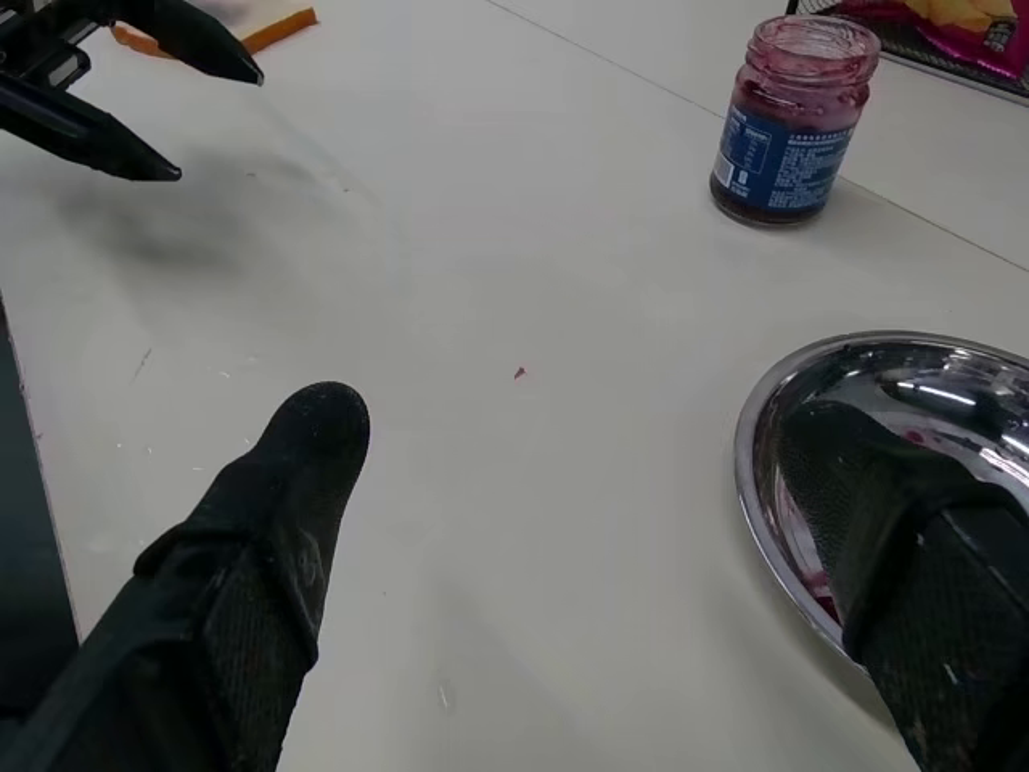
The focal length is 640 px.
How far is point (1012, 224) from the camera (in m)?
0.307
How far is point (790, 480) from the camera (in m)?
0.100
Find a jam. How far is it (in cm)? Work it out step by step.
Location: (798, 100)
Edge pixels: (732, 96), (847, 141)
Apparent span = √((847 − 732)² + (141 − 96)²) = 123 px
Real span ≈ 5.3 cm
Depth = focal length × real span / apparent span = 640 × 5.3 / 123 = 27.6 cm
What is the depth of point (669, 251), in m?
0.297
